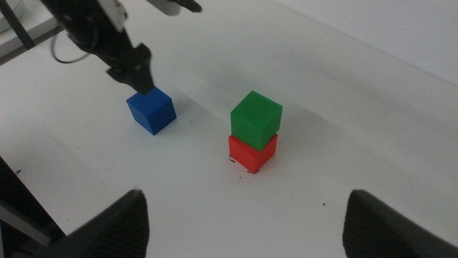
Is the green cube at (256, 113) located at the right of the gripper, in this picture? yes
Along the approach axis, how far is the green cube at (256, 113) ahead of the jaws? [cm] 28.9 cm
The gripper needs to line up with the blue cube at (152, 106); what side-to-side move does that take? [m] left: 0.127 m
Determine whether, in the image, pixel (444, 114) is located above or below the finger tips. above
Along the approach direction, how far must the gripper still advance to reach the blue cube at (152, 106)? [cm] 37.8 cm
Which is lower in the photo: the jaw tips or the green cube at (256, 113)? the jaw tips
